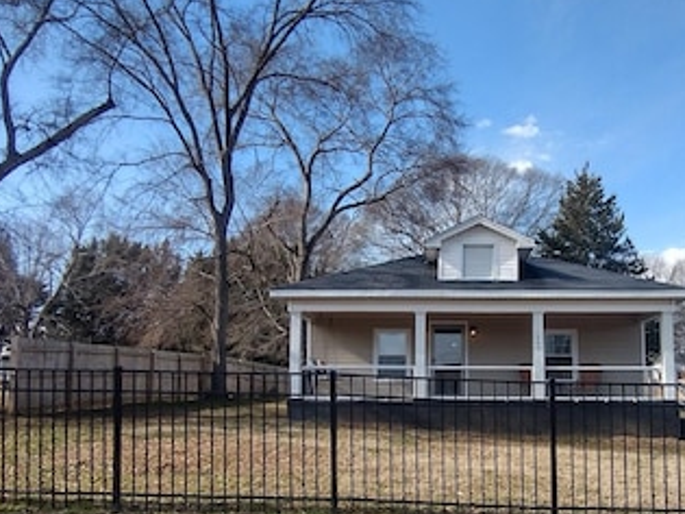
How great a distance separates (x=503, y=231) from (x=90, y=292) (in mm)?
28373

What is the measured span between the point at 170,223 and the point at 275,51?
7530mm

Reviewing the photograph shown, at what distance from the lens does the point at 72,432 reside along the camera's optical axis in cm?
1147

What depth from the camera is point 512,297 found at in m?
14.6

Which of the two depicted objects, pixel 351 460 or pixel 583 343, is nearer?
pixel 351 460

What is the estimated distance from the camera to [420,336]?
14.9m

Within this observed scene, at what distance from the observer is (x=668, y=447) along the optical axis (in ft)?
33.8

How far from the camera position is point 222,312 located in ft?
74.8

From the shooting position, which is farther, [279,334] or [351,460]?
[279,334]

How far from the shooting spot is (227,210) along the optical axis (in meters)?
24.1

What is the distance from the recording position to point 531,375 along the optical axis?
15.2 metres

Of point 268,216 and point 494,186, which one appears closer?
point 268,216

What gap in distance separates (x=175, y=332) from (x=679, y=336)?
34224 millimetres

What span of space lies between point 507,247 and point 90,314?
29.6m

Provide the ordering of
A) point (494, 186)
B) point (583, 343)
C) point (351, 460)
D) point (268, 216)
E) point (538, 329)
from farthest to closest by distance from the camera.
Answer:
point (494, 186) > point (268, 216) > point (583, 343) > point (538, 329) > point (351, 460)

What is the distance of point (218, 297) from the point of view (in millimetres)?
22985

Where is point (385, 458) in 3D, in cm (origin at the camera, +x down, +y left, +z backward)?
(288, -64, -867)

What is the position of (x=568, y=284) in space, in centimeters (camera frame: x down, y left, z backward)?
(68, -574, -1517)

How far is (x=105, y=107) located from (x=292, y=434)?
13.5 m

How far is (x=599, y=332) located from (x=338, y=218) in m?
17.0

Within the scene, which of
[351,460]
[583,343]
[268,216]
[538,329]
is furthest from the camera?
[268,216]

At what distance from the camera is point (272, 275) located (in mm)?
33397

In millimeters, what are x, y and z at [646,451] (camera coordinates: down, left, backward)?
(3514, -5533, -10277)
